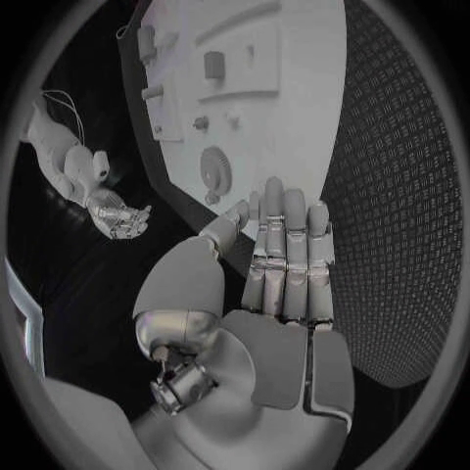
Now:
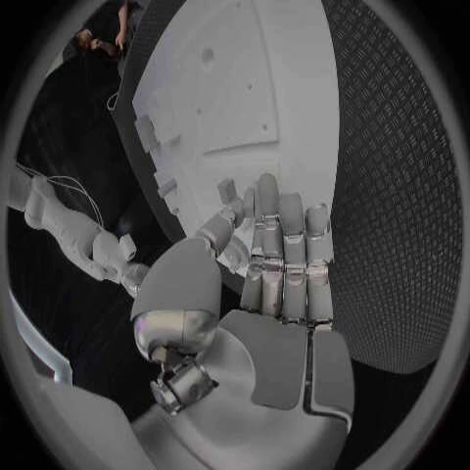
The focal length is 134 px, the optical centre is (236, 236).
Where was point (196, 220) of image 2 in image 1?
[177, 140]
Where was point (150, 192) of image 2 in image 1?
[138, 119]
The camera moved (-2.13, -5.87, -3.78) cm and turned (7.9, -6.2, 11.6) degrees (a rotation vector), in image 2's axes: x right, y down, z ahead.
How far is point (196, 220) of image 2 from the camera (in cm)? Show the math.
In image 1: (177, 140)
Lens distortion: too large to triangulate
Estimated depth ≈ 26.4 cm
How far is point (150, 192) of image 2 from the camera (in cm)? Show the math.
In image 1: (138, 119)
Lens distortion: too large to triangulate
Estimated depth ≈ 36.9 cm
